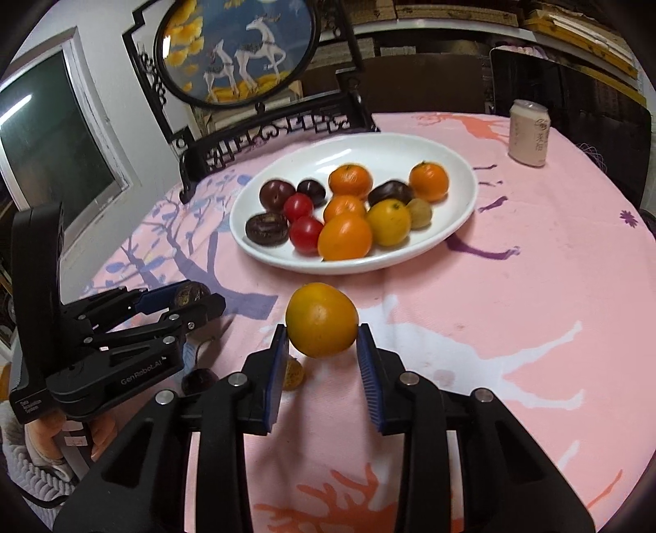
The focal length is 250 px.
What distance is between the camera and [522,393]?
0.101 metres

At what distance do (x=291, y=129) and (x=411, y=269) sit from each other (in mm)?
381

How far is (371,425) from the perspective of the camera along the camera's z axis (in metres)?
0.120

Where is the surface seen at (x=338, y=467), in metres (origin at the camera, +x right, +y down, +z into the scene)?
(0.008, 0.109, 0.106)

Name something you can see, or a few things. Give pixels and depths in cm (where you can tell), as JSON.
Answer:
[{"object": "yellow-orange fruit", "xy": [322, 320], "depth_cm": 11.2}, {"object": "white oval plate", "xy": [451, 163], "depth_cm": 23.8}, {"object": "small tan fruit", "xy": [295, 375], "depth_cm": 13.9}, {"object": "pale can", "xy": [529, 133]}, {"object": "small dark fruit", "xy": [199, 380], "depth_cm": 13.8}]

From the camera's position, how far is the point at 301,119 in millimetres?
416

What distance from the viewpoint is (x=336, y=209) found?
7.97 inches

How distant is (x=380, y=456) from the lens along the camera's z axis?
0.106m

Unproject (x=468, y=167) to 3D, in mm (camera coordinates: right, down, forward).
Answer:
(145, -101, 210)

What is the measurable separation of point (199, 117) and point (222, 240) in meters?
1.422

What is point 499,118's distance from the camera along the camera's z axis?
0.387 metres

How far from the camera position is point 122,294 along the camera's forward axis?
0.508 feet

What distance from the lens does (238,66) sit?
12.74 inches

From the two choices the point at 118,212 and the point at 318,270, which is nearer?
the point at 318,270

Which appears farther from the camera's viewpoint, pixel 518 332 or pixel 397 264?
pixel 397 264

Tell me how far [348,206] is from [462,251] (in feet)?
0.337

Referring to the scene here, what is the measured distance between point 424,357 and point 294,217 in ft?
0.545

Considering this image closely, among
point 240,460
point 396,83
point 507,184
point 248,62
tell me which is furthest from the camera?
point 396,83
